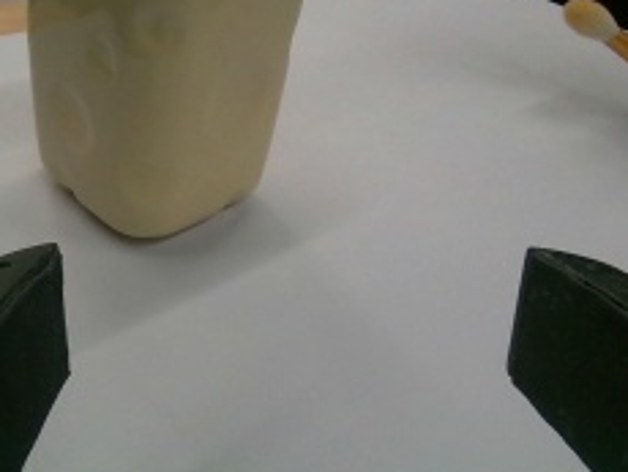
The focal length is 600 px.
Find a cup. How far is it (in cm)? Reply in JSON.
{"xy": [162, 17], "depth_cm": 18.7}
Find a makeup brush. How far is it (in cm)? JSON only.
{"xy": [588, 17], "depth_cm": 34.6}
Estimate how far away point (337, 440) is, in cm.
19.5
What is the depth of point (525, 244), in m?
0.292
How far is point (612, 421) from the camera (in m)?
0.081
